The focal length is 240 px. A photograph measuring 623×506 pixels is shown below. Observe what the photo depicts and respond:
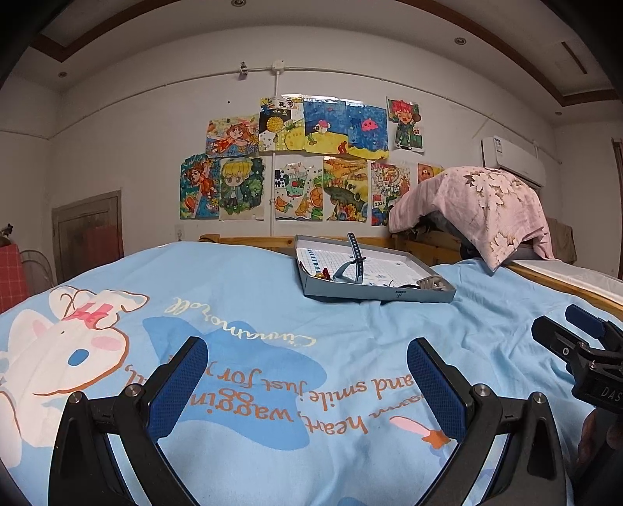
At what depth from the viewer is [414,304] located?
0.431 m

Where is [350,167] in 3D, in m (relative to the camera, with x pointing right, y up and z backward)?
(0.241, 0.582, -1.234)

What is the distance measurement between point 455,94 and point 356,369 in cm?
196.4

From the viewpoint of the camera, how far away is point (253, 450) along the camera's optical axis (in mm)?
136

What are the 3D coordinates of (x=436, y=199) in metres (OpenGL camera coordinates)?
(0.459, 0.255, -0.738)

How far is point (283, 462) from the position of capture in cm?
13.1

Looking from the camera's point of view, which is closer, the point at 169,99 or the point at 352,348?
the point at 352,348

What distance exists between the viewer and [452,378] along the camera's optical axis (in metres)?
0.069

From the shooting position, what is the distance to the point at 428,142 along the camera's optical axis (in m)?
1.225

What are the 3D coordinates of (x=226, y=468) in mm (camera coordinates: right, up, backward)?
(-55, -133, -114)

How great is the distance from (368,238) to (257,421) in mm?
1228

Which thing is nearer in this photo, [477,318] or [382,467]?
[382,467]

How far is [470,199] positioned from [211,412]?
850 millimetres

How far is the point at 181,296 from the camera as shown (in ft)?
0.940

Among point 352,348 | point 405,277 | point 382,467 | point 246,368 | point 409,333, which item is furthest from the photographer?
point 405,277

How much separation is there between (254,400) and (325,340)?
5.61 inches

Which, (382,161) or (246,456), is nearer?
(246,456)

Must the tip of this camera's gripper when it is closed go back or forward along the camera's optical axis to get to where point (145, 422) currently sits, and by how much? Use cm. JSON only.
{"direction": "back", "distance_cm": 8.0}

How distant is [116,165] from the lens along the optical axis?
3.535 feet

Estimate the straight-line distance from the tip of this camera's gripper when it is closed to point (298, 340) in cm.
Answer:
17.6

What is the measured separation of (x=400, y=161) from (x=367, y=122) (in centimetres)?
30.5

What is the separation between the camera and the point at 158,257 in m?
0.400

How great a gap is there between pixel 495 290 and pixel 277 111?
1320mm

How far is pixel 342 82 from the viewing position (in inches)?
43.50

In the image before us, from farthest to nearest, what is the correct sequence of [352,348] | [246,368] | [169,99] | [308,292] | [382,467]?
[169,99] → [308,292] → [352,348] → [246,368] → [382,467]

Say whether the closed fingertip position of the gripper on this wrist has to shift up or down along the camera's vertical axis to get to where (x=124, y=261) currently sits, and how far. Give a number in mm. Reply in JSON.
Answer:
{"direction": "up", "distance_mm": 54}

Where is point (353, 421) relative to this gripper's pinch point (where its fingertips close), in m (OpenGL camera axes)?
(0.042, -0.099, -0.051)
